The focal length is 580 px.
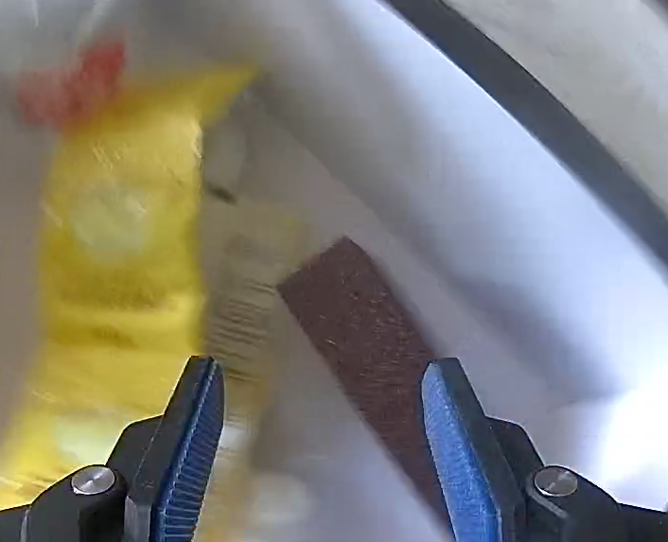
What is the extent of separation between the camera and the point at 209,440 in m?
0.095

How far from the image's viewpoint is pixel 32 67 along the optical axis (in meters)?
0.196

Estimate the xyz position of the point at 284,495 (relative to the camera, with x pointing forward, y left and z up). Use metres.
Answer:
(0.209, 0.018, -0.085)

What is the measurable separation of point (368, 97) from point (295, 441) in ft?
0.420

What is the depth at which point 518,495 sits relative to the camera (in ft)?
0.253

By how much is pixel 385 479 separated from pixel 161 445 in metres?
0.150

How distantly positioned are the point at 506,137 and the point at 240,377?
0.426ft

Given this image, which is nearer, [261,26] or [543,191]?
[543,191]

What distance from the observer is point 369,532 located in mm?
209

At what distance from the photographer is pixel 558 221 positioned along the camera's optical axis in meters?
0.157

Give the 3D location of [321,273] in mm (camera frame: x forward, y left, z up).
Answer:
(233, 5, -1)

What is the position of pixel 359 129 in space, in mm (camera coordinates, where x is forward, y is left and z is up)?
(206, -9, 51)

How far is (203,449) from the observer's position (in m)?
0.092

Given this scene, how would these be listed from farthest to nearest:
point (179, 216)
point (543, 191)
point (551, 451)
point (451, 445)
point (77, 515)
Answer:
point (551, 451) > point (179, 216) > point (543, 191) > point (451, 445) > point (77, 515)

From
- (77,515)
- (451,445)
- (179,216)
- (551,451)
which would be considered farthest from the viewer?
(551,451)

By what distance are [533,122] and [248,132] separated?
0.449 ft

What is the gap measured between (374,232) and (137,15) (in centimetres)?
15.8

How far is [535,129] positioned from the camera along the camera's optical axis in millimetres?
144

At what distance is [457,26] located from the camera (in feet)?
0.481

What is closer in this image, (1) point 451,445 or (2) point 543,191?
(1) point 451,445

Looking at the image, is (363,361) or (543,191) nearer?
(543,191)

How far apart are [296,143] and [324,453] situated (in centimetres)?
12.9

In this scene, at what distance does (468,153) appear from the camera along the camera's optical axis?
0.557 ft
